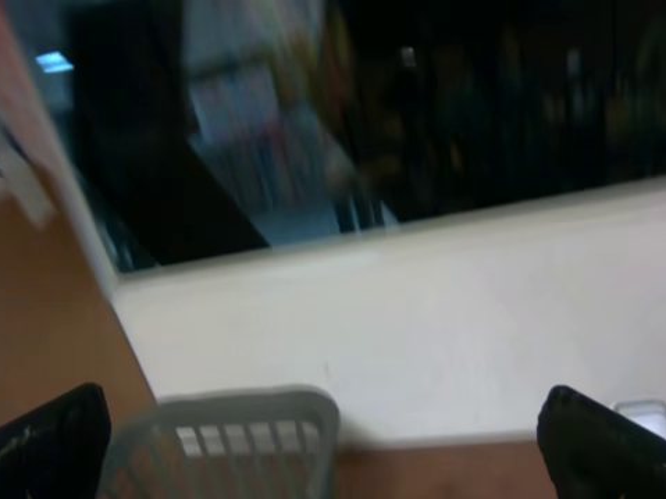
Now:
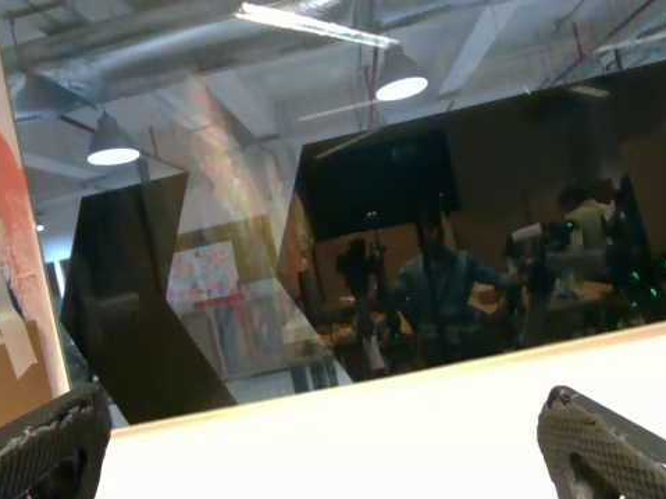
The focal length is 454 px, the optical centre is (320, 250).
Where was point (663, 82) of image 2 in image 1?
out of view
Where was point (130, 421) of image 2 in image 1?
[163, 263]
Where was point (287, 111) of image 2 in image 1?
out of view
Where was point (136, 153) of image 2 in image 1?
out of view
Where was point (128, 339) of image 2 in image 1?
[148, 181]
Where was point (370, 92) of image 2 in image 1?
out of view
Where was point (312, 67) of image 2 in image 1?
out of view
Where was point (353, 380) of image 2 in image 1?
[400, 221]
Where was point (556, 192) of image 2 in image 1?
out of view
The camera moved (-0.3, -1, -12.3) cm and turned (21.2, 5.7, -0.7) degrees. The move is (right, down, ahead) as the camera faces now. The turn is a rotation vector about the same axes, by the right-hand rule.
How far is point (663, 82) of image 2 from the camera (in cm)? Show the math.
Same point in image 1: out of view, so can't triangulate
Depth by eye: about 69.8 cm
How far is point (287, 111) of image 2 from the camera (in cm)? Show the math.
Same point in image 1: out of view, so can't triangulate
Depth by eye: about 76.7 cm
